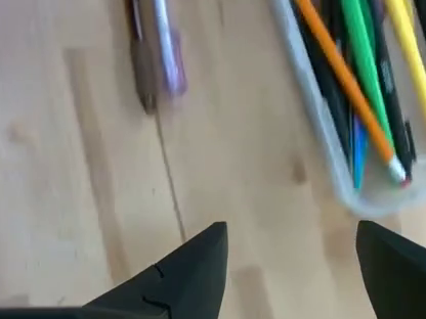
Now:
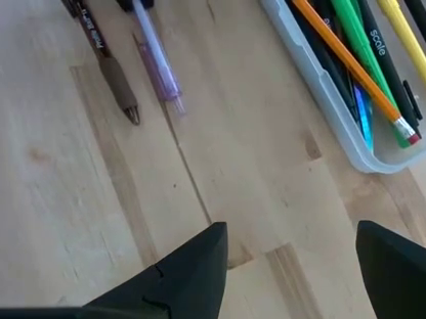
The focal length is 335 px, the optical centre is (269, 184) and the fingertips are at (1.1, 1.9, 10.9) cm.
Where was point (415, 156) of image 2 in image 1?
[401, 202]
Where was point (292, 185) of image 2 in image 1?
[272, 207]
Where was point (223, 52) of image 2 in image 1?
[226, 57]
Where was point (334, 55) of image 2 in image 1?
[338, 82]
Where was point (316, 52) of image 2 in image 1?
[318, 74]
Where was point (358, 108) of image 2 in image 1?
[354, 141]
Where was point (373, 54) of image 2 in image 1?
[379, 88]
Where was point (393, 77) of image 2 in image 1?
[396, 114]
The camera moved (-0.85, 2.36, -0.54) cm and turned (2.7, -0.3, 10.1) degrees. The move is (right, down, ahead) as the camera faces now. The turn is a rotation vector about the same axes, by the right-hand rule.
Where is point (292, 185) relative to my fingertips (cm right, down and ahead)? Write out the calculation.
In image 1: (272, 207)
Lens distortion: small
Corrected for the turn = (272, 207) rotated by (-2.7, 0.3, -10.1) degrees = (279, 222)
Disparity in y = 222 - 185 = 37 px
Pixels from centre = 222 - 184 = 38 px
Depth = (focal length * move down - pixels from centre * move ahead) / disparity = (335 * 2.36 - 38 * (-0.54)) / 37 = (790.6 - (-20.52)) / 37 = 811.12 / 37 = 21.9 cm
Right of the camera = (x - centre x) * depth / focal length = (292 - 269) * 21.9 / 335 = 1.5 cm
Down from the camera = (y - centre y) * depth / focal length = (185 - 184) * 21.9 / 335 = 0.1 cm
From the fingertips = (right, down, depth) - fingertips = (1.5, 0.1, 21.9) - (1.1, 1.9, 10.9) = (0.4, -1.8, 11.0) cm
Is that point where the fingertips would close? no
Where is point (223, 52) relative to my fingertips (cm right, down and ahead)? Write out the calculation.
In image 1: (226, 57)
Lens distortion: small
Corrected for the turn = (226, 57) rotated by (-2.7, 0.3, -10.1) degrees = (209, 84)
Disparity in y = 84 - 52 = 32 px
Pixels from centre = 84 - 184 = -100 px
Depth = (focal length * move down - pixels from centre * move ahead) / disparity = (335 * 2.36 - (-100) * (-0.54)) / 32 = (790.6 - 54) / 32 = 736.6 / 32 = 23.0 cm
Right of the camera = (x - centre x) * depth / focal length = (223 - 269) * 23.0 / 335 = -3.2 cm
Down from the camera = (y - centre y) * depth / focal length = (52 - 184) * 23.0 / 335 = -9.1 cm
From the fingertips = (right, down, depth) - fingertips = (-3.2, -9.1, 23.0) - (1.1, 1.9, 10.9) = (-4.3, -11.0, 12.1) cm
Is that point where the fingertips would close? no
